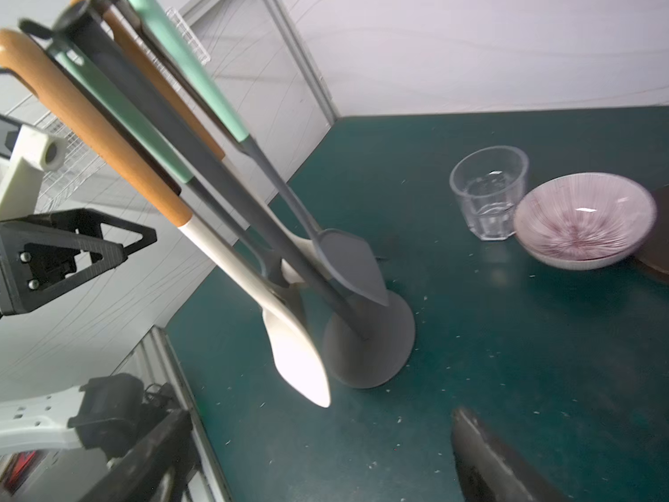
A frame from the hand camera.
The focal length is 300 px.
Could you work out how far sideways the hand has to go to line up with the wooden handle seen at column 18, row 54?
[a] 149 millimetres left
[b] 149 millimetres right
a
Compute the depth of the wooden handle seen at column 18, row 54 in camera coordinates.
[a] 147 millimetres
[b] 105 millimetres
a
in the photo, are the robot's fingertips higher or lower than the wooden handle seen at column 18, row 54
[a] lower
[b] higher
a
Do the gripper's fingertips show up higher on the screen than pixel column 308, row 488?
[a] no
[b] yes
b
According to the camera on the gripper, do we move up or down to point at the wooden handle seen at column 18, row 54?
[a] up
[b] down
a
